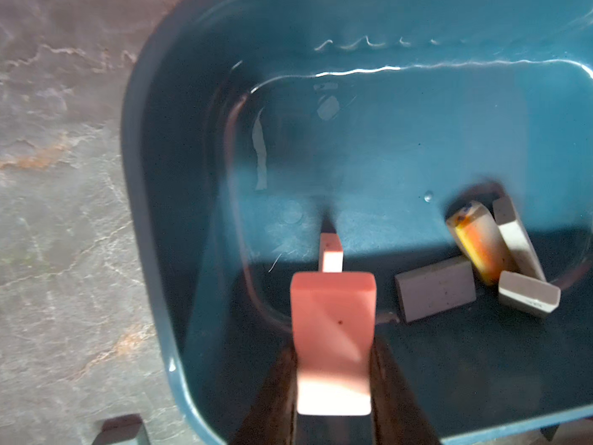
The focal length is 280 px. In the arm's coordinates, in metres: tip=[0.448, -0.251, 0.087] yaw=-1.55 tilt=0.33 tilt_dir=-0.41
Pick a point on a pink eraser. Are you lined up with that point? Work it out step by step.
Pink eraser: pixel (332, 324)
Where the gripper would land: (333, 350)
Gap right in the image ≈ -0.002 m
Gap up in the image ≈ 0.015 m
Image right, in the arm's axes = (cos(yaw), sin(yaw)) = (cos(-1.55), sin(-1.55)) = (0.021, -1.000)
Image up, in the arm's axes = (-sin(yaw), cos(yaw)) = (1.000, 0.021)
Move = gap right × image right + gap up × image up = -0.002 × (0.021, -1.000) + 0.015 × (1.000, 0.021) = (0.015, 0.002) m
New position = tip + move = (0.448, -0.251) + (0.015, 0.002) = (0.463, -0.249) m
Length of the move = √(0.015² + 0.002²) = 0.015 m
Lined up (within 0.02 m)? 0.015 < 0.02, so yes
